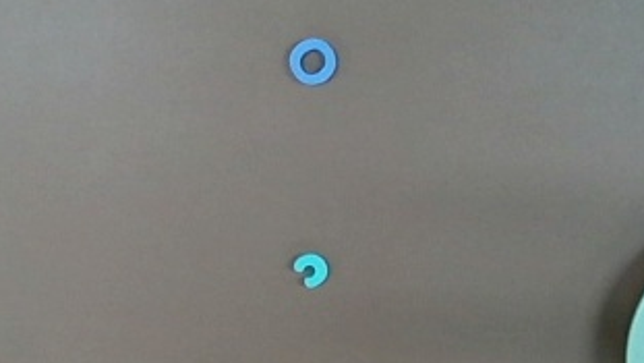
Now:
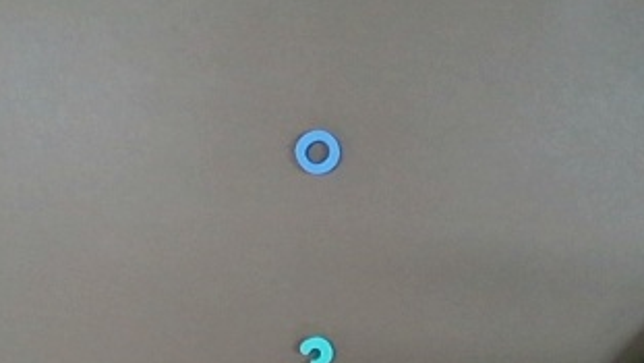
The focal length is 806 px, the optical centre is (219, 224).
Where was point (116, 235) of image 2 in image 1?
[105, 150]
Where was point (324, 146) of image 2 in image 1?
[319, 55]
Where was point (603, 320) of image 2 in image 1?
[608, 237]
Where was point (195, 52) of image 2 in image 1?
out of view
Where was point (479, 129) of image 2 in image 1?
[483, 36]
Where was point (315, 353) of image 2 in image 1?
[309, 271]
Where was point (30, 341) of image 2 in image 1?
[18, 259]
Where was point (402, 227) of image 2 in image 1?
[401, 140]
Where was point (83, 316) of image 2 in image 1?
[72, 233]
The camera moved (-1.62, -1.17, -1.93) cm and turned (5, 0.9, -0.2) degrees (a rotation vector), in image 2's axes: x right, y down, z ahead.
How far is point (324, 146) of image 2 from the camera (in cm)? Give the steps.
In image 1: (319, 55)
Lens distortion: small
Without the rotation = (319, 55) rotated by (-5, -0.9, 0.2) degrees = (305, 128)
Parallax in x = 305 - 324 = -19 px
Pixels from centre = 305 - 219 = 86 px
Depth = (focal length × move right - pixels from centre × move ahead) / parallax = (806 × (-1.62) - 86 × (-1.93)) / (-19) = (-1305.72 - (-165.98)) / (-19) = -1139.74 / (-19) = 60.0 cm
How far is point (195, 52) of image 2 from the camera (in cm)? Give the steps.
In image 1: out of view, so can't triangulate
Depth ≈ 61.0 cm
